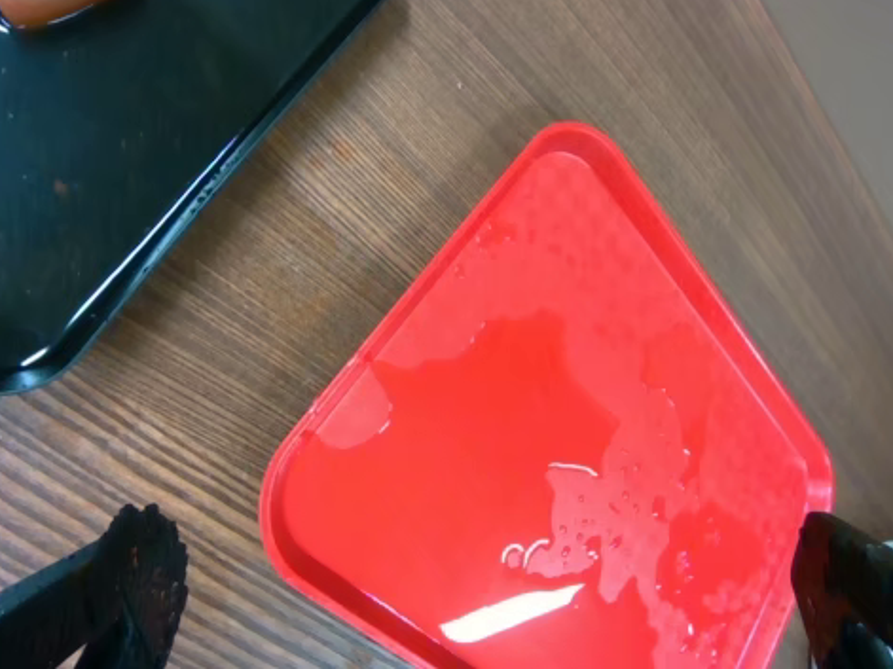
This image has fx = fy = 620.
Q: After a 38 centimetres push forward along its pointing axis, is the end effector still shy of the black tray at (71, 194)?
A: no
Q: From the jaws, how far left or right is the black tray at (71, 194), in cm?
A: 16.1 centimetres left
